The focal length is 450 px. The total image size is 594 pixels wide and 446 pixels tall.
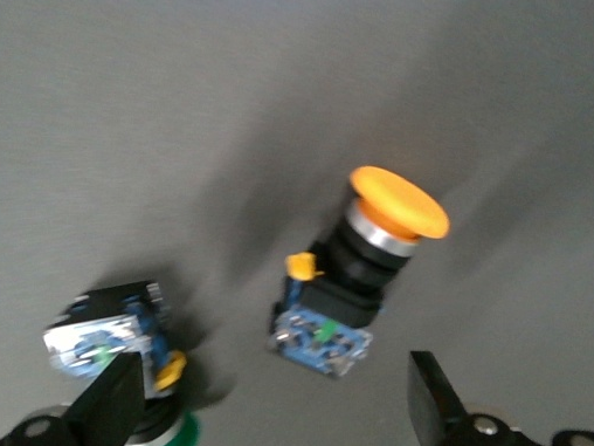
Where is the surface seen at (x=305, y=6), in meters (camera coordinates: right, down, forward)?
(0.003, -0.075, 0.154)

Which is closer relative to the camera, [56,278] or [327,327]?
[327,327]

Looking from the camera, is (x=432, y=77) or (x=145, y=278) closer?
(x=432, y=77)

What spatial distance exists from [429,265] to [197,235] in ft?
0.324

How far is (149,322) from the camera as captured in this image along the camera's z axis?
180 millimetres

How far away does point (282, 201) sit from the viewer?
0.181 meters

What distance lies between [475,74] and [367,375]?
14.0cm

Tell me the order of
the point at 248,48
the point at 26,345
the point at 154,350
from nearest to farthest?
the point at 248,48
the point at 154,350
the point at 26,345

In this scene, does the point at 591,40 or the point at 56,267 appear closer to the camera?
the point at 591,40

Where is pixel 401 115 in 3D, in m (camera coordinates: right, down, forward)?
(0.039, -0.041, 0.169)

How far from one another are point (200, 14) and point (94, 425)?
0.431ft

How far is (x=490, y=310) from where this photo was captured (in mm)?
203

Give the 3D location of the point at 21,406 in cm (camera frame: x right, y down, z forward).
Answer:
(-13.2, 8.8, 21.8)

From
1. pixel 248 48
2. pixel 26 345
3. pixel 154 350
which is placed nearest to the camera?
pixel 248 48

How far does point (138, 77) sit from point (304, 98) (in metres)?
0.061

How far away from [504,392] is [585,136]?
0.126 m

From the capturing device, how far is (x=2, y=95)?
0.163m

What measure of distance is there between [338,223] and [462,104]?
64 millimetres

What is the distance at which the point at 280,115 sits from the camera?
16.8 centimetres

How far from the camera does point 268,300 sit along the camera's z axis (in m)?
0.199

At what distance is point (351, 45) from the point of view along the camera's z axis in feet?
0.521

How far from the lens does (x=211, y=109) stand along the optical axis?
167 mm

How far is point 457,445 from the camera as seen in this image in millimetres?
98
